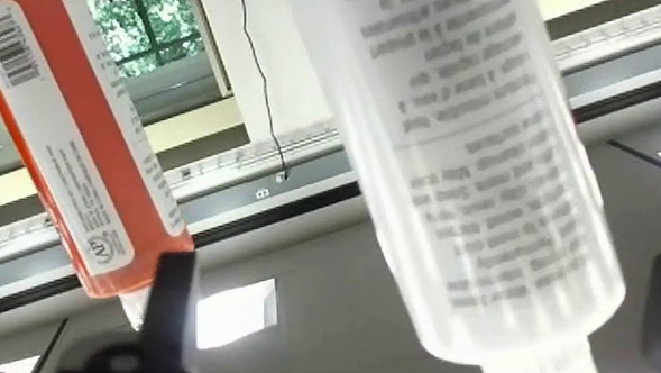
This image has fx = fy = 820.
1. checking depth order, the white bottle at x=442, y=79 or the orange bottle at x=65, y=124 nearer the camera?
The white bottle.
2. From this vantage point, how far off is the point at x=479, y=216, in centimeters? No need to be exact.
17 centimeters.
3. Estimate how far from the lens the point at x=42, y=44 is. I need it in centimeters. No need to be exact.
31 centimeters.
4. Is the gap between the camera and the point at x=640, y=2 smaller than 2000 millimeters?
No.
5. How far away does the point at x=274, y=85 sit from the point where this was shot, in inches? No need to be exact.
158 inches.
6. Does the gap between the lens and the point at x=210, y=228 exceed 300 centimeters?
Yes.
